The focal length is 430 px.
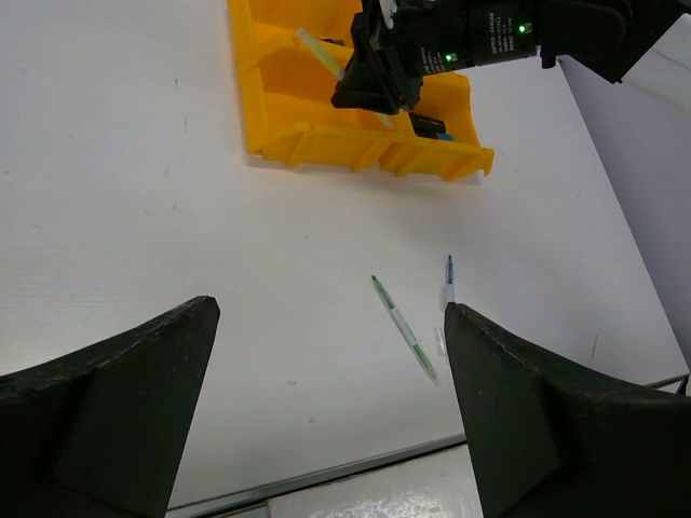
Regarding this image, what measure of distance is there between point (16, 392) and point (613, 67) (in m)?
0.370

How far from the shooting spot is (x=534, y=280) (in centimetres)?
62.4

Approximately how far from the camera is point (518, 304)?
0.591 m

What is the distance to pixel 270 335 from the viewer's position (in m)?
0.422

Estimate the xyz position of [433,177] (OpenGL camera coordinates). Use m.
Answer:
(0.126, 0.123, -0.609)

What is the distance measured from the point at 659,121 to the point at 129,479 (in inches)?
39.05

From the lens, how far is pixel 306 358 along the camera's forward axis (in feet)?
1.408

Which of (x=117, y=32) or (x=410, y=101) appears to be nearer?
(x=410, y=101)

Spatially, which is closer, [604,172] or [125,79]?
[125,79]

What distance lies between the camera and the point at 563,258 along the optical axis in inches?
26.47

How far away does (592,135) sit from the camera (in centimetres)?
89.6

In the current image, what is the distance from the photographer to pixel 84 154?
40.6cm

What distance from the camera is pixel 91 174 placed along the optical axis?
0.402 meters

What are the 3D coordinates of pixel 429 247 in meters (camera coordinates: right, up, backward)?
(0.109, 0.020, -0.556)

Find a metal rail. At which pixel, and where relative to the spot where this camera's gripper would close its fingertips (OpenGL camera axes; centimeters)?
[323, 475], offset (-1.5, -18.1, -24.3)

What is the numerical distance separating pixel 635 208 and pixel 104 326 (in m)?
0.914

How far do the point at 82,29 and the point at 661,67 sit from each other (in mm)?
539

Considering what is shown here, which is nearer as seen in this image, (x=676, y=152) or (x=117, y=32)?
(x=117, y=32)
